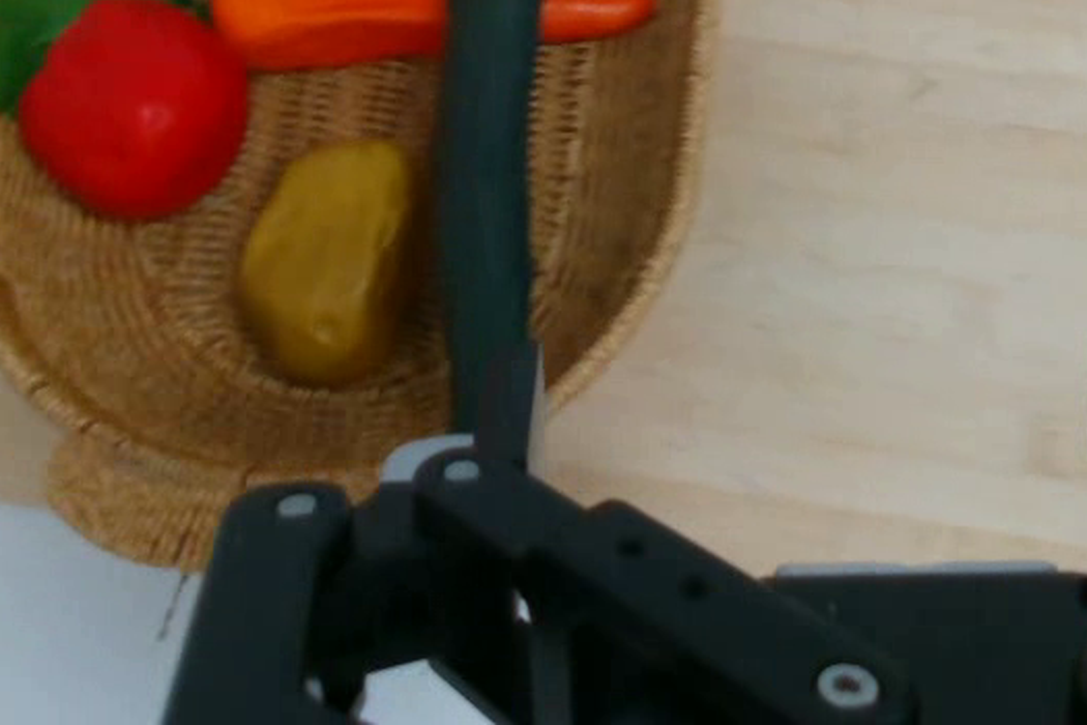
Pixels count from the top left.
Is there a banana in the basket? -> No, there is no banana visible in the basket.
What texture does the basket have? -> A woven, wicker-like texture
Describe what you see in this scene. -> A brown basket on a light wooden surface holds a round red item, a yellowish-brown lumpy item, something long and orange, and a bit of green. A long dark green object extends over the basket from the tip of a black gripper. Part of a white surface shows at the lower left.
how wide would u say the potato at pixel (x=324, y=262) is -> 0.059 m
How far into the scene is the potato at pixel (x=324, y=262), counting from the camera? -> 0.435 m
